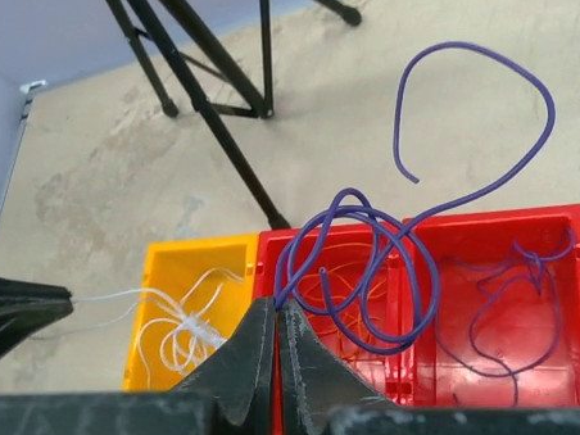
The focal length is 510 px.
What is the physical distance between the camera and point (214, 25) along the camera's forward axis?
27.20 inches

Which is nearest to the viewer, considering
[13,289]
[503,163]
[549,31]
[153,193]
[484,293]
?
[13,289]

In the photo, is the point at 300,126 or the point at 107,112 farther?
the point at 107,112

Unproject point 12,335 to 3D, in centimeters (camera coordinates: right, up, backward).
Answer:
(-16.3, -6.9, -28.8)

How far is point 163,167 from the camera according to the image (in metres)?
0.62

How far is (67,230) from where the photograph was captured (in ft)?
2.16

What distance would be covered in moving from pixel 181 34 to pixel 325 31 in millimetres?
224

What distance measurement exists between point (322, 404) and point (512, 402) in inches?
13.89

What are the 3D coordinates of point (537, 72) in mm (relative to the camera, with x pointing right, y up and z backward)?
(223, 131, -465)

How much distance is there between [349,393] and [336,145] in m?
0.46

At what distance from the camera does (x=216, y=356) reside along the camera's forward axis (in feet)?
0.32

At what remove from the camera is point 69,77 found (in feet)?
2.63

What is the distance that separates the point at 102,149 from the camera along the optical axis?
0.69 meters

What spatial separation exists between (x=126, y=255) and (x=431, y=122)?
0.37 m

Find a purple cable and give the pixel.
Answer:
[375, 270]

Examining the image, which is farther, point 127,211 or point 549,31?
point 127,211

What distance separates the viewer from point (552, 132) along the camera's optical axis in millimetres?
437

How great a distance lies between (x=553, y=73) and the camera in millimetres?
458
